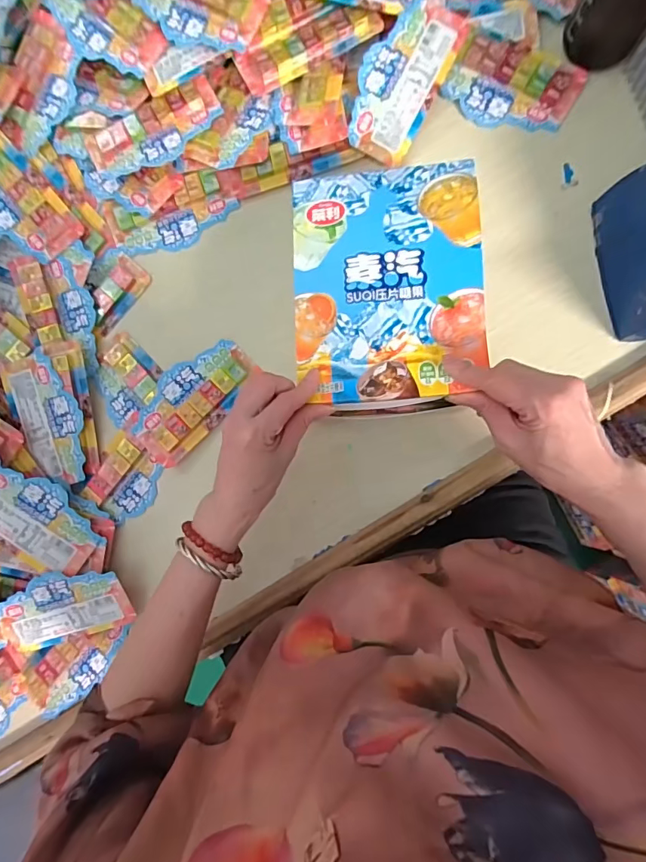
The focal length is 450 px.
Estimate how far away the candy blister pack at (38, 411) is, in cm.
49.8
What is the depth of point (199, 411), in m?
0.47
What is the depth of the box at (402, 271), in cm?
37.0
